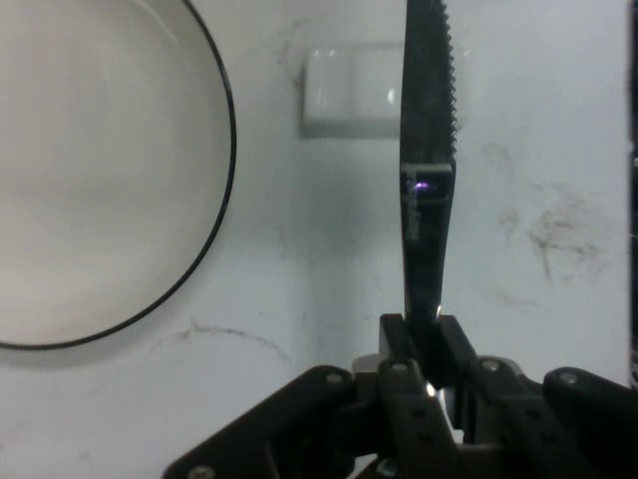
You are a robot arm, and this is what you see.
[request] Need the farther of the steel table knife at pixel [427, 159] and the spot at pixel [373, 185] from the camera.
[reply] spot at pixel [373, 185]
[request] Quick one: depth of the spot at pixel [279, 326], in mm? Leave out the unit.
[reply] 287
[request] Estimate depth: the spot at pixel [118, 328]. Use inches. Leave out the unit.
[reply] 10.2
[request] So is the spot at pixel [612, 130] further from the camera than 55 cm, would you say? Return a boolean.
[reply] False
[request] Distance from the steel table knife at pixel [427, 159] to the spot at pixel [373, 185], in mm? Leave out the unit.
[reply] 121
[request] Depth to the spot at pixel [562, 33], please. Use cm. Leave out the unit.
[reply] 27.8
